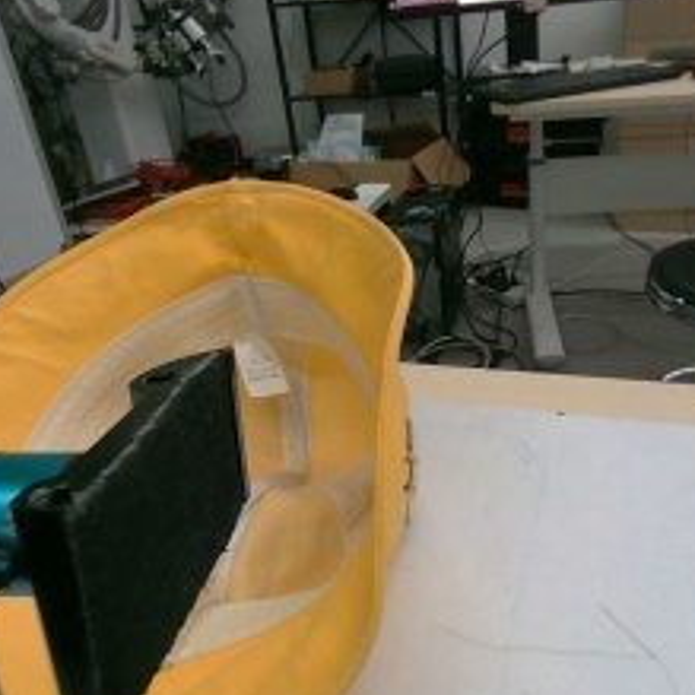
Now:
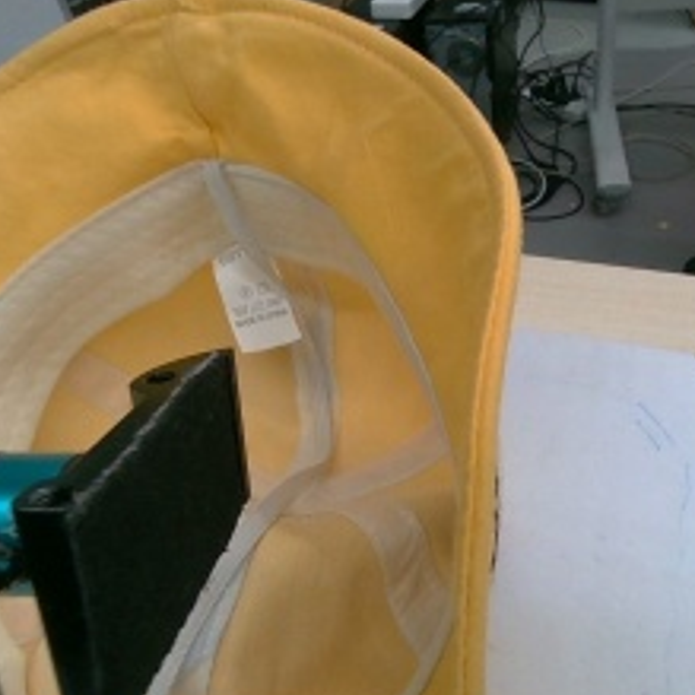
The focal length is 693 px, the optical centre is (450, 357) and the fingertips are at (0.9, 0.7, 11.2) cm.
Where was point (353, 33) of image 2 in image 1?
[332, 203]
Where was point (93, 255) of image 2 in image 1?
[161, 332]
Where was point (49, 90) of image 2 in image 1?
[148, 235]
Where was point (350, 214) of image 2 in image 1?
[325, 298]
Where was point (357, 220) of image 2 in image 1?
[329, 301]
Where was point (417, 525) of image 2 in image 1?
[363, 499]
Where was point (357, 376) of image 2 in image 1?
[324, 423]
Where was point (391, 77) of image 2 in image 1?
[351, 224]
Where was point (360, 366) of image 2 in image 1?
[327, 416]
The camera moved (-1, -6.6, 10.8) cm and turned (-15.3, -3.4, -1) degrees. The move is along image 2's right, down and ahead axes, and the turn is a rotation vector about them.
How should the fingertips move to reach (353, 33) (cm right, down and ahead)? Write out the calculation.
Same point in image 1: (332, 203)
Lens distortion: too large to triangulate
Depth by eye ≈ 15.4 cm
Right of the camera = (x − centre x) × depth / focal length = (353 − 450) × 15.4 / 693 = -2.2 cm
Down from the camera = (y − centre y) × depth / focal length = (33 − 357) × 15.4 / 693 = -7.2 cm
Offset = (right, down, depth) − fingertips = (-2.2, -7.2, 15.4) − (0.9, 0.7, 11.2) = (-3.1, -7.9, 4.2) cm
If I closed now, would that point be between the fingertips? no
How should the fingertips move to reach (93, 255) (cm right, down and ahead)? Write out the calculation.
Same point in image 1: (161, 332)
Lens distortion: small
Corrected for the turn = (161, 332) rotated by (15.3, 3.4, 1) degrees = (198, 138)
Disparity in y = 138 − 255 = -117 px
Pixels from centre = 138 − 357 = -219 px
Depth = (focal length × move down − pixels from centre × move ahead) / disparity = (693 × (-6.6) − (-219) × 10.8) / (-117) = (-4573.8 − (-2365.2)) / (-117) = -2208.6 / (-117) = 18.9 cm
Right of the camera = (x − centre x) × depth / focal length = (93 − 450) × 18.9 / 693 = -9.7 cm
Down from the camera = (y − centre y) × depth / focal length = (255 − 357) × 18.9 / 693 = -2.8 cm
Offset = (right, down, depth) − fingertips = (-9.7, -2.8, 18.9) − (0.9, 0.7, 11.2) = (-10.6, -3.5, 7.7) cm
If I closed now, would that point be between the fingertips? no
